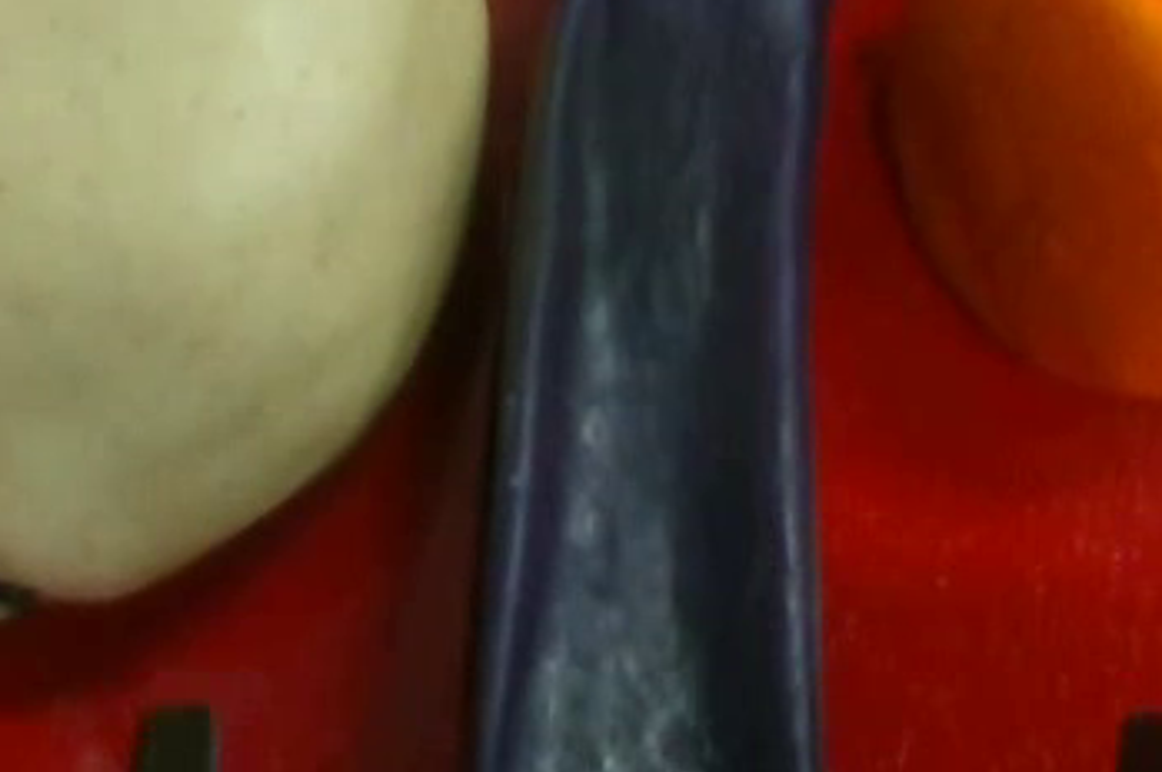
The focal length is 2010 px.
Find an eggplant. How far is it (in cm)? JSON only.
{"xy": [650, 610], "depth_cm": 19.9}
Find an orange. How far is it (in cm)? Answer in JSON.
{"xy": [1150, 91], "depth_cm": 19.3}
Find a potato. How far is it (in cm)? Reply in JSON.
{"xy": [124, 144], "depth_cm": 19.4}
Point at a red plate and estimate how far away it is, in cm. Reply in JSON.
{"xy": [983, 610], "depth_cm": 22.7}
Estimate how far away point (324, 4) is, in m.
0.196
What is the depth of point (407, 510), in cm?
23.8
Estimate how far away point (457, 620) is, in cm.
23.4
